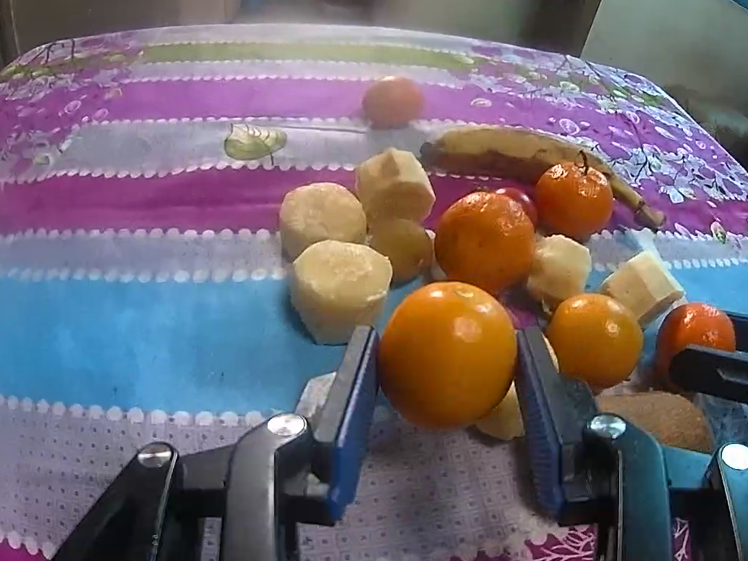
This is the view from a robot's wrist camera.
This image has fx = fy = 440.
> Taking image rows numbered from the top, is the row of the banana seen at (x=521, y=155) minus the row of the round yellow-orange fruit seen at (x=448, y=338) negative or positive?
Negative
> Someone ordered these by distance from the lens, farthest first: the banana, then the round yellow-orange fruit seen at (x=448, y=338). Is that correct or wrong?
Correct
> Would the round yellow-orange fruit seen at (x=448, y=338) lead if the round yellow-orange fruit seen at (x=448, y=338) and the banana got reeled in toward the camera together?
Yes
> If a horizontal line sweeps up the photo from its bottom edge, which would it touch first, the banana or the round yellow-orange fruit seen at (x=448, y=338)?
The round yellow-orange fruit
